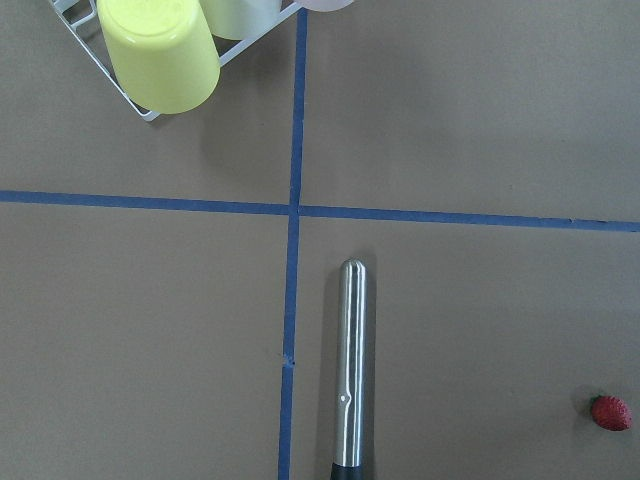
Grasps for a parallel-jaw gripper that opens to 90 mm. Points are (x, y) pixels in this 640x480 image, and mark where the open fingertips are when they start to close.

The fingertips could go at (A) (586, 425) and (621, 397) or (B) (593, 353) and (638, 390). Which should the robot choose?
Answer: A

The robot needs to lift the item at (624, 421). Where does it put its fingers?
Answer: [[595, 437], [612, 383]]

